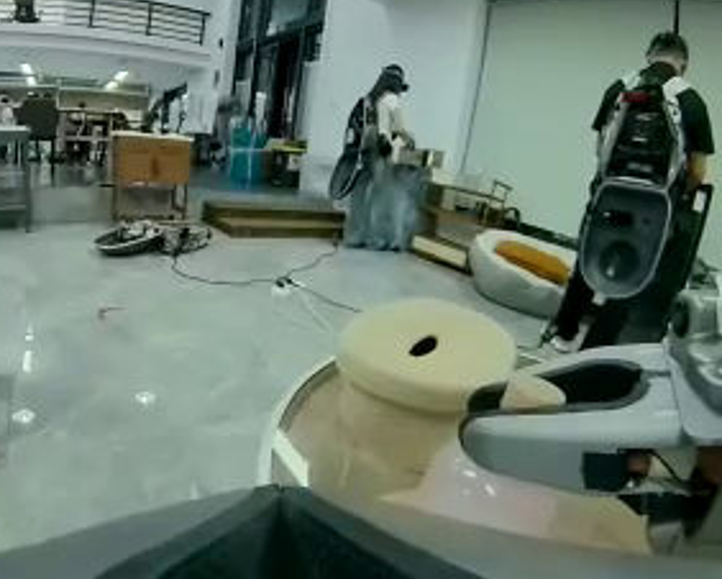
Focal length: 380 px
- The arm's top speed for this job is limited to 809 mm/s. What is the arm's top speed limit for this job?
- The arm's top speed is limited to 809 mm/s.
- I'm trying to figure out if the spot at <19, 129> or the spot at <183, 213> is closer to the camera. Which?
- The spot at <19, 129>.
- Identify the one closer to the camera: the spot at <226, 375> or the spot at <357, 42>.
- The spot at <226, 375>, I think.
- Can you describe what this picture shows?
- A grey gripper is beside a round cream-coloured object on a round table, while two people wearing backpack-like gear stand further back in a large room with a shiny floor.
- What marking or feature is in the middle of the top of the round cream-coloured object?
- A dark oval hole
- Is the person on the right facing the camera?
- No, that person has their back to the camera.
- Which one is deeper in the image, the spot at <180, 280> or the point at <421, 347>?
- The spot at <180, 280>, it's more distant.
